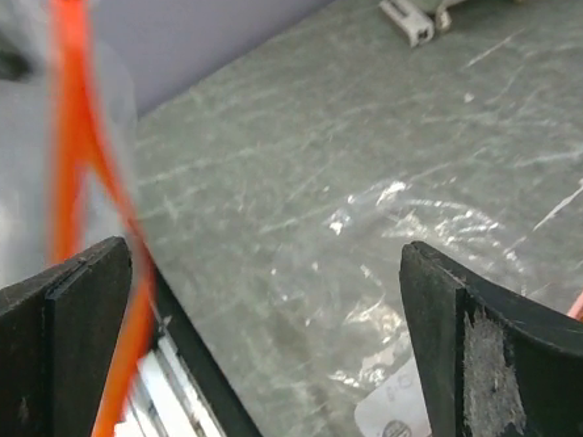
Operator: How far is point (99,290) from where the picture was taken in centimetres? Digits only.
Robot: 12.2
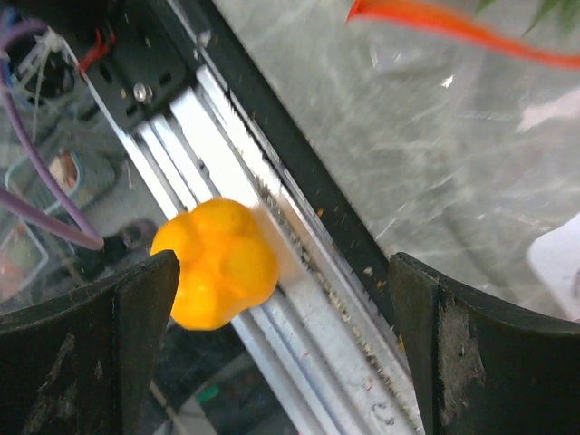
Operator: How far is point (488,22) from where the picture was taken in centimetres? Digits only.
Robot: 20.2
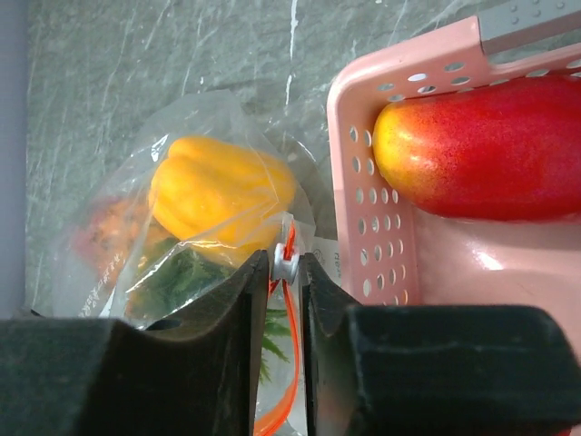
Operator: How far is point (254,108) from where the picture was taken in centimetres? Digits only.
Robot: 29.7
